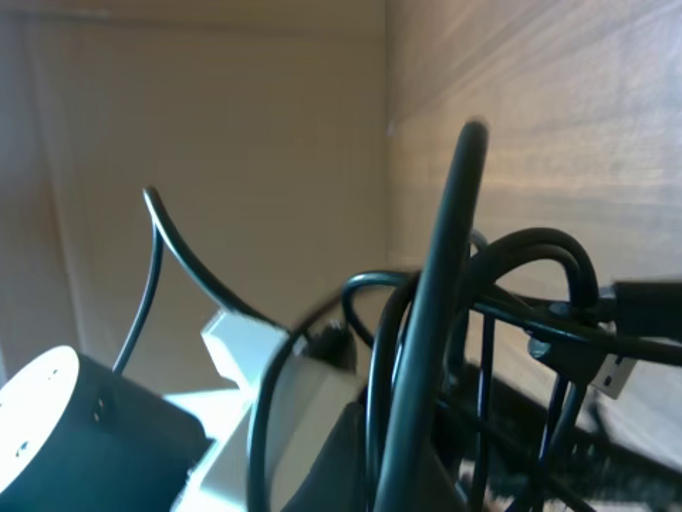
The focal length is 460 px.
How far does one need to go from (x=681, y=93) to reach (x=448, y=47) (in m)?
0.359

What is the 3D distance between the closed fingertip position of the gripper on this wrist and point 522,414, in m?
0.080

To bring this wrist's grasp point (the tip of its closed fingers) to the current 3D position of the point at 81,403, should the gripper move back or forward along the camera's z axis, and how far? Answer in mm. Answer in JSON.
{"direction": "forward", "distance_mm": 54}

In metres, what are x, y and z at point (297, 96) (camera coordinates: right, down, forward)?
(-0.075, -0.282, 0.820)

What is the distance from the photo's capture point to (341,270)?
89.1 centimetres

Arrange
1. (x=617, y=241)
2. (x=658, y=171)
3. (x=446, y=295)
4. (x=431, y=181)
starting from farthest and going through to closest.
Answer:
(x=431, y=181) > (x=617, y=241) > (x=658, y=171) > (x=446, y=295)

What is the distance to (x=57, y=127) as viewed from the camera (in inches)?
30.28

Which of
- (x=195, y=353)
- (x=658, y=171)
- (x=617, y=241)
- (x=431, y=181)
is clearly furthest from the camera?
(x=195, y=353)

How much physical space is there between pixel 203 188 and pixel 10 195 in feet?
0.970

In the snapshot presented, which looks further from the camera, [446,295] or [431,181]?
[431,181]

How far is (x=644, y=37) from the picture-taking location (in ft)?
0.814

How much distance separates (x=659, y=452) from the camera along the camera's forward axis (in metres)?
0.253

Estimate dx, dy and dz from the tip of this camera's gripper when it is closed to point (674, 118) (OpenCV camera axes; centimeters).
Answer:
(17.1, -10.9, 13.7)

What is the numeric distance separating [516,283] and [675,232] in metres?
0.181

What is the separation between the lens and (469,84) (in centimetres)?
48.7

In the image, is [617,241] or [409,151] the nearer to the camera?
[617,241]

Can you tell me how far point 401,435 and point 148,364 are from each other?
86.7 cm

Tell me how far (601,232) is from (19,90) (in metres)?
0.847

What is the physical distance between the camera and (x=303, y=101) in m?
0.824

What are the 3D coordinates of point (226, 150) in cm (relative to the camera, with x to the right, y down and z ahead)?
(-19.6, -18.3, 81.6)

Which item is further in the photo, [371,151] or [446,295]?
[371,151]

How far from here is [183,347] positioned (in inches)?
33.34

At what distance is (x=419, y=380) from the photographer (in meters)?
0.064

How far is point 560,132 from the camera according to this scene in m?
0.332

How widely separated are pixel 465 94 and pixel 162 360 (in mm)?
676

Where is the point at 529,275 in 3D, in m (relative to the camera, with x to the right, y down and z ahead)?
(0.163, 0.017, 0.387)

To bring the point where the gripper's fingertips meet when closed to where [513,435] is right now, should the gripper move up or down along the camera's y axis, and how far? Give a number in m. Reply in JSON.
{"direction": "down", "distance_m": 0.025}
